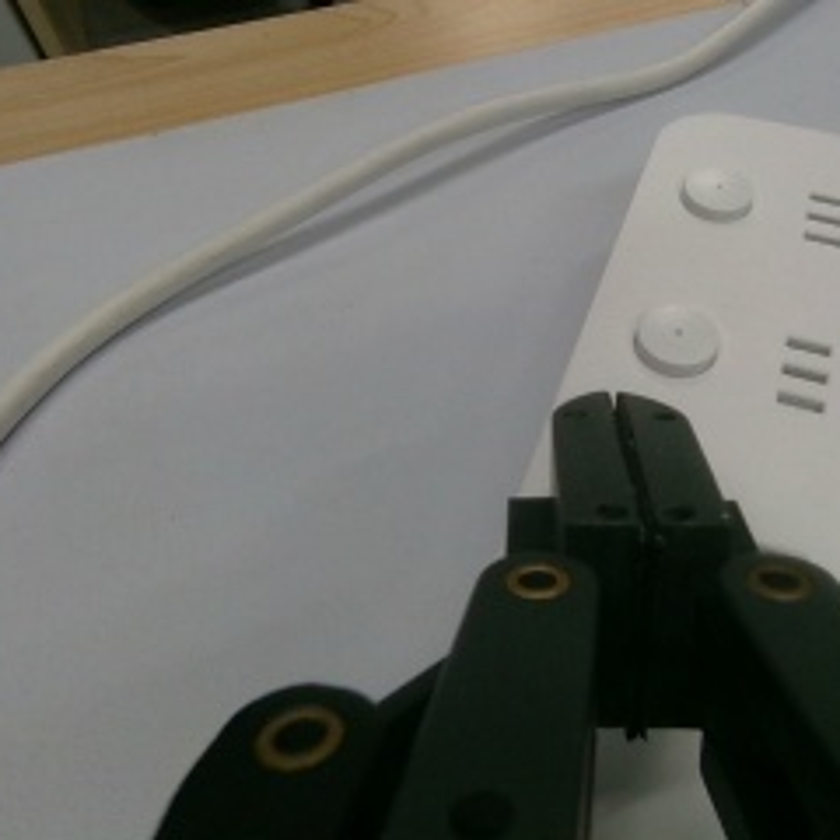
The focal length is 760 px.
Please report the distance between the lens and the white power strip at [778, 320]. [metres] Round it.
0.14
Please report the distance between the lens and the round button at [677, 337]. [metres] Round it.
0.13
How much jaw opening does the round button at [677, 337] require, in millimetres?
14
